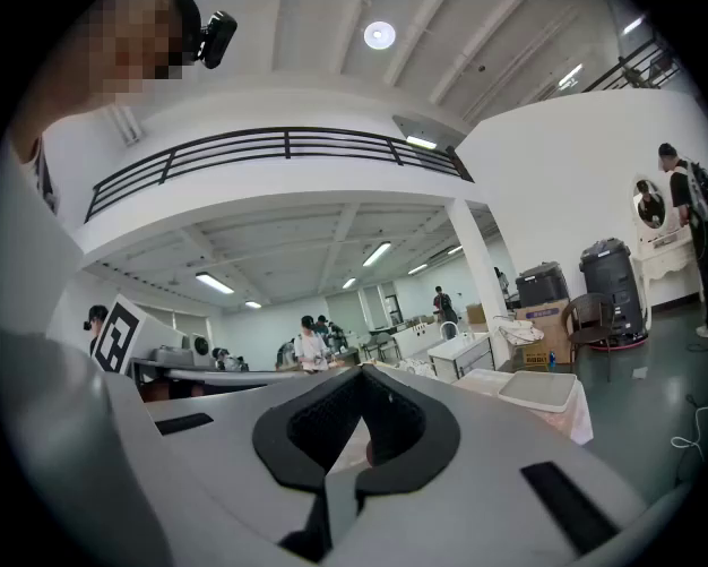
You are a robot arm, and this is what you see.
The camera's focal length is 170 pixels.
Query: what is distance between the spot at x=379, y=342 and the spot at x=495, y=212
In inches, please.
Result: approx. 152.7 inches
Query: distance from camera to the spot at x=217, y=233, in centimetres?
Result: approx. 181.1 centimetres
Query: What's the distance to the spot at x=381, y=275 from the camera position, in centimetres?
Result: approx. 526.6 centimetres
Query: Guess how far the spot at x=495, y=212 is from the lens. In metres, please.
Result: approx. 2.190 metres
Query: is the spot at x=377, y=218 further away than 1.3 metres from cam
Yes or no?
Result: yes
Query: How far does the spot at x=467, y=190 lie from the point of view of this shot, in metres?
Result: approx. 2.186 metres
